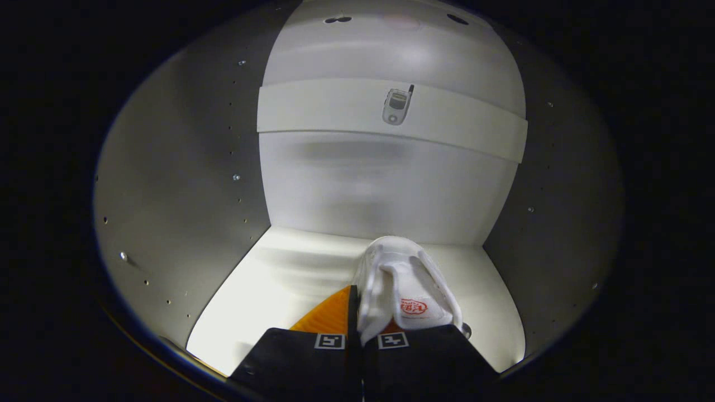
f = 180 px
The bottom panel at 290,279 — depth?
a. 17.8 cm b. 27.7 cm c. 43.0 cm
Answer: a
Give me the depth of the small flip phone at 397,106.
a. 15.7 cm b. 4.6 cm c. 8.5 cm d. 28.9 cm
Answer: a
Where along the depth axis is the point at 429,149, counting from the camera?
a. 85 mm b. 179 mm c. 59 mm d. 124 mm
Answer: b
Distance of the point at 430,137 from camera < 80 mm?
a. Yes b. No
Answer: b
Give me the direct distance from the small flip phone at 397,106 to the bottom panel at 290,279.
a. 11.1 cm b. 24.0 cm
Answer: b
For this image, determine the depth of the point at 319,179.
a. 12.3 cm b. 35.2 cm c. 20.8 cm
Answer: c
